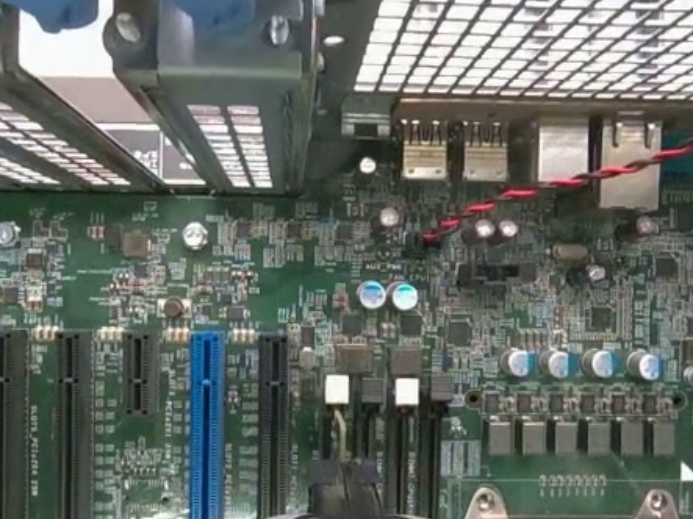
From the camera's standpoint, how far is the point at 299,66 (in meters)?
0.088

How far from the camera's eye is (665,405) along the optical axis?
0.658 feet

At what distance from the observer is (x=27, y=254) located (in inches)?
7.31

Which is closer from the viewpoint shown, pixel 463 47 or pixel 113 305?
pixel 463 47

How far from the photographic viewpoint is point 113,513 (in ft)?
0.607

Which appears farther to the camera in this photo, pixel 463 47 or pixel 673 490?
pixel 673 490

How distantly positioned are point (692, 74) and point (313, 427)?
137mm

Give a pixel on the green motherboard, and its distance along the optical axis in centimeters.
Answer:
(470, 311), 19.7 centimeters

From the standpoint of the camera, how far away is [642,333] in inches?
7.94

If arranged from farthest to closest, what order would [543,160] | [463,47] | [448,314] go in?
[448,314] → [543,160] → [463,47]

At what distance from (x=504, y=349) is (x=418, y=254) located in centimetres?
4.1

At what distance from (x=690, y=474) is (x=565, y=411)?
0.047m

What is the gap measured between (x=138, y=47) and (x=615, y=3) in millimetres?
77

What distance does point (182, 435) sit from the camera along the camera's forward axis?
7.40 inches

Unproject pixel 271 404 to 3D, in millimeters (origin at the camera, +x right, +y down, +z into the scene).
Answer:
(-23, 43, 182)

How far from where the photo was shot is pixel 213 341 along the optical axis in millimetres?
181

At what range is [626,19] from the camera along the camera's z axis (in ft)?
0.371

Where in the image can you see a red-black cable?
[548,189]

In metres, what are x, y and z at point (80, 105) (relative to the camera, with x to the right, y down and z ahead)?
(-0.044, -0.026, 0.101)
